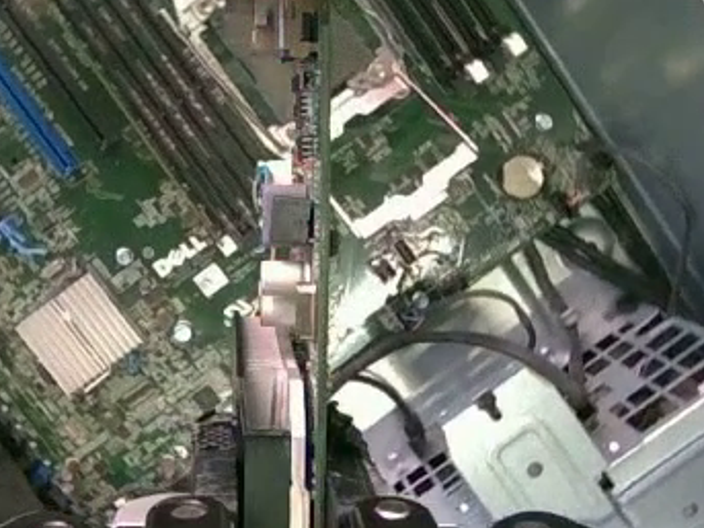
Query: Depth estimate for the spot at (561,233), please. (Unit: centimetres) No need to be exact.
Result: 41 centimetres
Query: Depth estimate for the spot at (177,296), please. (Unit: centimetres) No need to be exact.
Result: 37 centimetres
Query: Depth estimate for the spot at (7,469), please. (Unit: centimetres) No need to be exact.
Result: 34 centimetres
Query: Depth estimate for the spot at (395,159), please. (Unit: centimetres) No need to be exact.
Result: 38 centimetres
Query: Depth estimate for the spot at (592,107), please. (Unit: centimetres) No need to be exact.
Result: 38 centimetres
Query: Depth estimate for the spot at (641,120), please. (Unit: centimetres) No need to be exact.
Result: 34 centimetres
